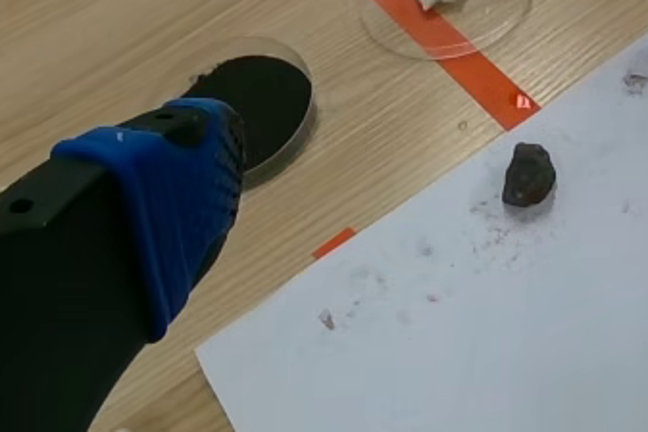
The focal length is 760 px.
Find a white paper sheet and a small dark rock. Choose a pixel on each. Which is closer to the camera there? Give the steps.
White paper sheet: pixel (591, 390), depth ≈ 27.1 cm
Small dark rock: pixel (531, 173), depth ≈ 30.8 cm
Compare the depths: 27.1 < 30.8
Closer to the camera: white paper sheet
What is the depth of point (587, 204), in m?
0.315
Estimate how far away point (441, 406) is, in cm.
27.6
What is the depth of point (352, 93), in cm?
37.2
